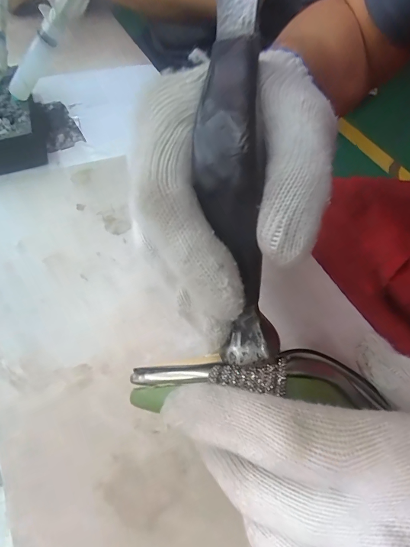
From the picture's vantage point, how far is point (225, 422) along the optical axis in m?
0.12

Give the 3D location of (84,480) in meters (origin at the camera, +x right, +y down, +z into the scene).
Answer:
(-0.066, 0.114, 0.183)

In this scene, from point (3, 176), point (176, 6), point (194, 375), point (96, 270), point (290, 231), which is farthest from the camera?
point (176, 6)

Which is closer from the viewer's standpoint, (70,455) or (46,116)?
(70,455)

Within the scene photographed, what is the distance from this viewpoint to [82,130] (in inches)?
13.88

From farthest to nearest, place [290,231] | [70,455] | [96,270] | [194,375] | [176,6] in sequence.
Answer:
[176,6] → [96,270] → [70,455] → [194,375] → [290,231]

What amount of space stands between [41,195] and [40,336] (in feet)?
0.46

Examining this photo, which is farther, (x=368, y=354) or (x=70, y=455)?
(x=70, y=455)

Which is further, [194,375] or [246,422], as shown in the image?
[194,375]

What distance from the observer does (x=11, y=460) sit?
18.8cm

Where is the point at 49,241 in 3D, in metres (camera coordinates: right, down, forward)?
(-0.126, -0.025, 0.274)

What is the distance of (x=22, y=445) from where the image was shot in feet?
0.63

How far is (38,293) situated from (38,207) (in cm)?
8.9

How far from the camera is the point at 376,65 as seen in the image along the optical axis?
311 millimetres

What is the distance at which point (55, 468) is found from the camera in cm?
18.6

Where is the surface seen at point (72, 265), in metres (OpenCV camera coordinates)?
(-0.103, -0.006, 0.261)

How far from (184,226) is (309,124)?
6.3cm

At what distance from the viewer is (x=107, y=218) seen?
289 mm

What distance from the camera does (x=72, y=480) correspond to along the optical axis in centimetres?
18.3

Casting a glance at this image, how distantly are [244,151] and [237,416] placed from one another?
3.66 inches

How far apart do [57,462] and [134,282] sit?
123mm

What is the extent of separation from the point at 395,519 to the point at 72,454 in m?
0.17

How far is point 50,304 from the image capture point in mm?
241
